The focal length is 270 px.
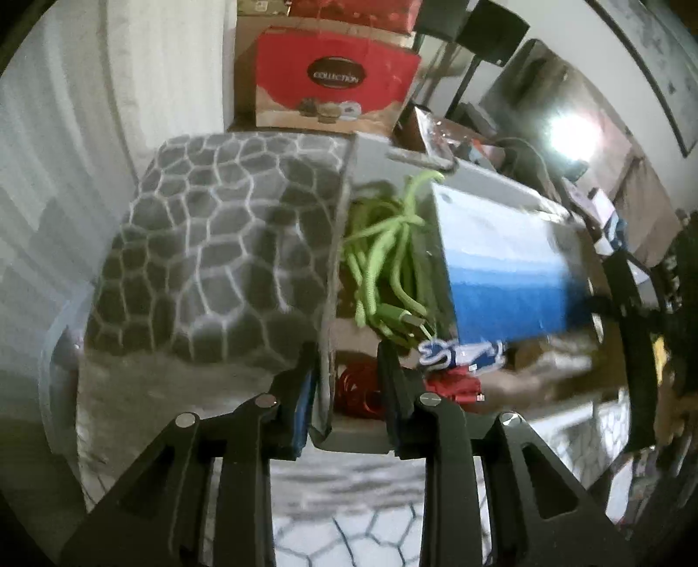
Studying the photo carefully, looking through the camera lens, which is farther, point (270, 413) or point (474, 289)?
point (474, 289)

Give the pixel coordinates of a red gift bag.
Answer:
(332, 83)

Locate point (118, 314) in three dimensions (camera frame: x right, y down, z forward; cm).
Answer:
(-16.0, 2.1, 14.2)

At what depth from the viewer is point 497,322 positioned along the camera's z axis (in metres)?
0.130

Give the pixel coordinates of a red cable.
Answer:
[358,388]

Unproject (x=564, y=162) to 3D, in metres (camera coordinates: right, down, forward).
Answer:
(0.555, -0.310, 0.467)

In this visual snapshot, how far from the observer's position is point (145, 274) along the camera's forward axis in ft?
0.521

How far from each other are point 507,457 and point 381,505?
11.3 cm

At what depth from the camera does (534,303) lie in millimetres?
141

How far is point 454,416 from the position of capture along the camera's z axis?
67 millimetres

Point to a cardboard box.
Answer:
(345,244)

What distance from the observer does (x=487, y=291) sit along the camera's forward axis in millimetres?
134

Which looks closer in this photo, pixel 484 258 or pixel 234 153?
pixel 484 258

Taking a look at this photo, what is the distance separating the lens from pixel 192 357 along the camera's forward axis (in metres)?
0.144

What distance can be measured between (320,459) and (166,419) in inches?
3.73

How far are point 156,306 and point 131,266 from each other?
0.147 feet

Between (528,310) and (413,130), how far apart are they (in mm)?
602

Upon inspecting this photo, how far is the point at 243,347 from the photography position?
0.153 metres

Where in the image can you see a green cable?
(376, 260)

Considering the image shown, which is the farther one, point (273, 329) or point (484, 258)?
point (273, 329)

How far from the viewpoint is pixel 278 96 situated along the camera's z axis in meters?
0.457
